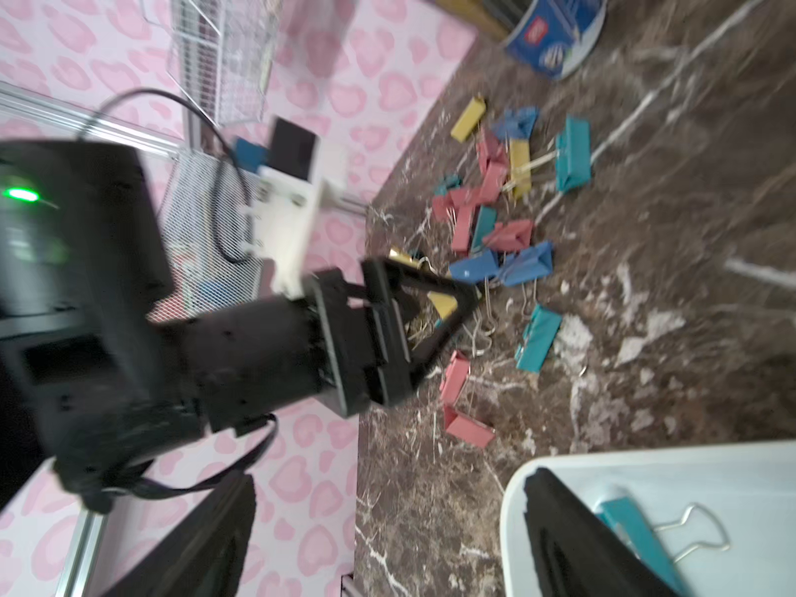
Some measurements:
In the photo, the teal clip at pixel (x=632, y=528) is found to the right of the gripper.
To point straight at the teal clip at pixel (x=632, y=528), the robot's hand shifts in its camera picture down.
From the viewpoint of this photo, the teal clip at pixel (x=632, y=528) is 19.2 centimeters away.
